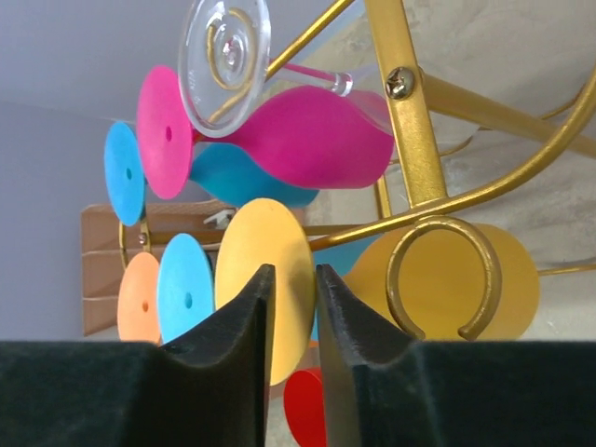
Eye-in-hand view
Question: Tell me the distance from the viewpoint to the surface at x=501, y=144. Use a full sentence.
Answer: The estimated depth of the surface at x=501, y=144 from the camera is 16.5 inches.

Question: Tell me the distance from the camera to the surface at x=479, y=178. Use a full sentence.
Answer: From the lens, the surface at x=479, y=178 is about 17.3 inches away.

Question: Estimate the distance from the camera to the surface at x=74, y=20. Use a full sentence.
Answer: The photo places the surface at x=74, y=20 at a depth of 22.2 inches.

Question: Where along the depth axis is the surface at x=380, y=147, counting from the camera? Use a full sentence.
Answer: The z-distance from the camera to the surface at x=380, y=147 is 11.9 inches.

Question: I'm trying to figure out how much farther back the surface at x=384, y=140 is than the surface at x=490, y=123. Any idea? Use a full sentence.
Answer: The depth of the surface at x=384, y=140 minus the depth of the surface at x=490, y=123 comes out to 5.9 inches.

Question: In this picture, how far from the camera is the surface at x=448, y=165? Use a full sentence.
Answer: The distance between the lens and the surface at x=448, y=165 is 18.4 inches.

